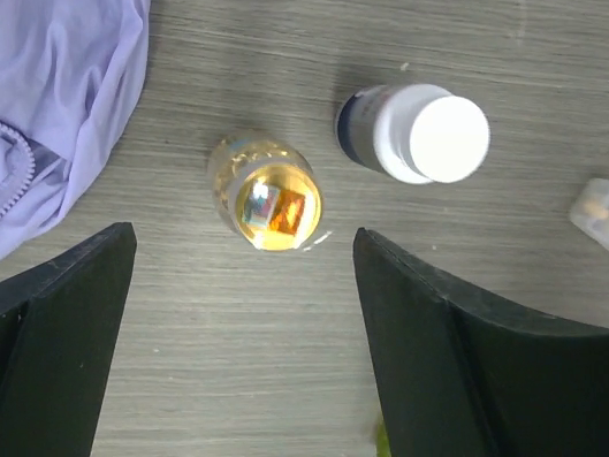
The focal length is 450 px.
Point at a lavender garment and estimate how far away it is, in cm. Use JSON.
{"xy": [14, 5], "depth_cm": 20.6}
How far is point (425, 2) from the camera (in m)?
0.27
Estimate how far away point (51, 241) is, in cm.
26.9
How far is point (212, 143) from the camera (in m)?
0.27
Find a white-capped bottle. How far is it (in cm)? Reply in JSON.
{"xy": [416, 134], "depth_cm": 19.6}
